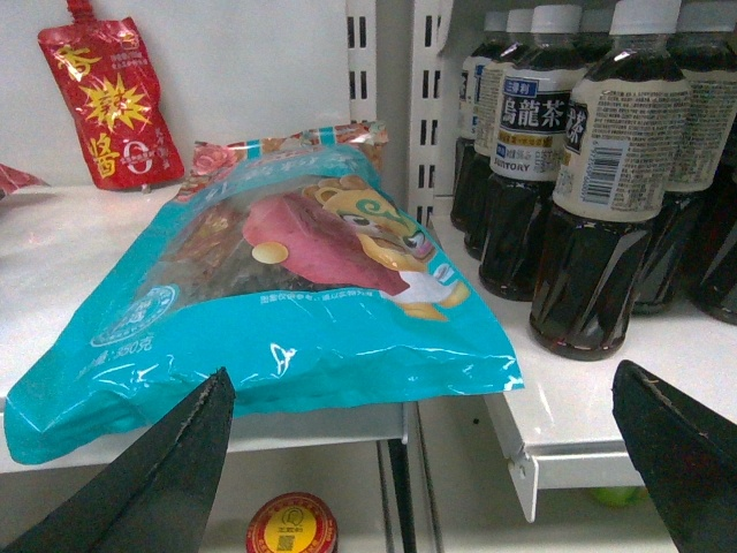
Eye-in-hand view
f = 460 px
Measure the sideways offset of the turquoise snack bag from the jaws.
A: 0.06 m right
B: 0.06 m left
B
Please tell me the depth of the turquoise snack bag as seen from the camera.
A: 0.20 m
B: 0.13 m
A
